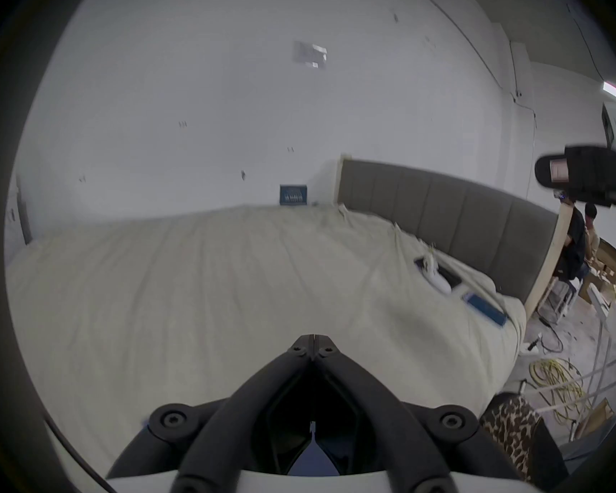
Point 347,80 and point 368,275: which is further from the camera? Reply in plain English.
Point 347,80 is farther.
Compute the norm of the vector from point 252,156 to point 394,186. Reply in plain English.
About 0.751 m apart.
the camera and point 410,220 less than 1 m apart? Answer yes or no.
Yes.
